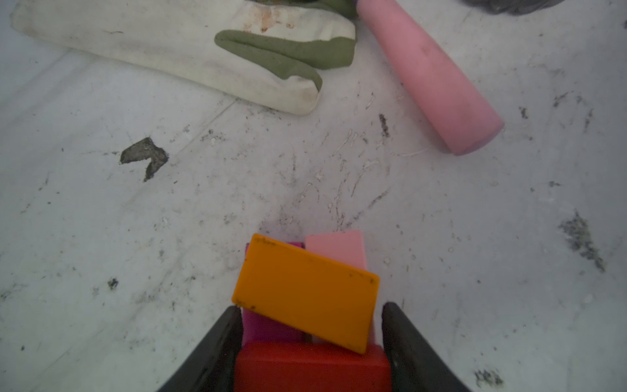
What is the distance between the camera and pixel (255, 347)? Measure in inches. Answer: 3.3 inches
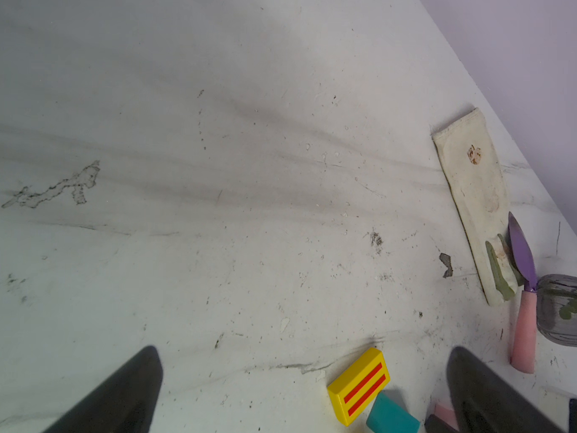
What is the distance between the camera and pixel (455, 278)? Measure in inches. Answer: 13.7 inches
